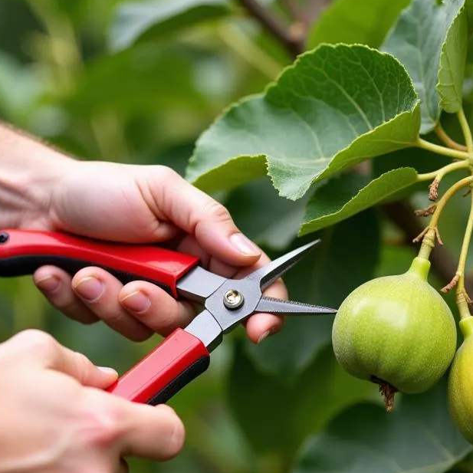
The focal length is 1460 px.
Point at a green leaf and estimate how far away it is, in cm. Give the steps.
Location: (310, 122)
Edge pixels: (186, 172), (409, 83)
Size in pixels = sqrt((409 - 186)^2 + (172 - 83)^2) = 240 px
Physical size: about 11.7 cm
Distance from the camera = focal length * physical size / size in pixels = 1460 * 11.7 / 240 = 71.2 cm
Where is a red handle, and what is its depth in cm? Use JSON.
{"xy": [82, 255], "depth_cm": 77.8}
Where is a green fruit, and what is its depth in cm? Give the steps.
Location: (395, 332)
Edge pixels: (388, 410), (415, 258)
Size in pixels = sqrt((415 - 388)^2 + (410 - 258)^2) = 154 px
Physical size: about 6.9 cm
Distance from the camera = focal length * physical size / size in pixels = 1460 * 6.9 / 154 = 65.4 cm
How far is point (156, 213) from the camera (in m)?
0.761
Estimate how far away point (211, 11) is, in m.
0.923
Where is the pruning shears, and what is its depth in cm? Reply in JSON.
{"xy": [167, 276], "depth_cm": 75.3}
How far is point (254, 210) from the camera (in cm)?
85.5
